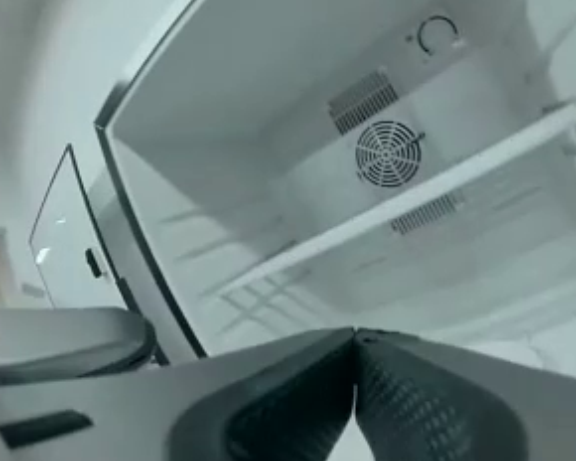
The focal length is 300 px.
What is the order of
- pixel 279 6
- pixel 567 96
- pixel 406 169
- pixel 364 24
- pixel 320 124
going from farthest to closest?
pixel 320 124, pixel 406 169, pixel 364 24, pixel 279 6, pixel 567 96

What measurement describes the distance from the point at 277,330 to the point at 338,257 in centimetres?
13.3

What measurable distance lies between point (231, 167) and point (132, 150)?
0.409 ft

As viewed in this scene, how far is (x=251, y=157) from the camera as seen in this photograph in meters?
0.414

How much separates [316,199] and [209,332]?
0.214 metres

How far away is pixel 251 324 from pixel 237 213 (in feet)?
0.423

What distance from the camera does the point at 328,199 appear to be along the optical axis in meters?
0.396

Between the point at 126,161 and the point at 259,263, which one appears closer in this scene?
the point at 126,161

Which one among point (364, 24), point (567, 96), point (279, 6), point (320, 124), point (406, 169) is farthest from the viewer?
point (320, 124)

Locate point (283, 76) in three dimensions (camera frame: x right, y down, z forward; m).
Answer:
(-0.010, -0.169, 0.308)

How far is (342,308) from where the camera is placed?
1.415ft

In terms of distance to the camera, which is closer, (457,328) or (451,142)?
(451,142)

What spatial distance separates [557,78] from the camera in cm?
14.0

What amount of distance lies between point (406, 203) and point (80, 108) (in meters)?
1.607

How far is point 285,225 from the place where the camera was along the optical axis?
42.3 centimetres

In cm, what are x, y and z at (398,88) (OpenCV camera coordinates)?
(12.2, -16.2, 30.1)

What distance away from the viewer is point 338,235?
21.0 cm

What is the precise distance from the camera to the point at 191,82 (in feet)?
0.845

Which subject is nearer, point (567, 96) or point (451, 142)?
point (567, 96)

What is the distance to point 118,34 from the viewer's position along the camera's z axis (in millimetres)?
976

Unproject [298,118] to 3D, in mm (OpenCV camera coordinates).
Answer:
(11, -149, 384)

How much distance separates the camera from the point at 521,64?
0.188m

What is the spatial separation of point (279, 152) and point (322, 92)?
0.106 metres
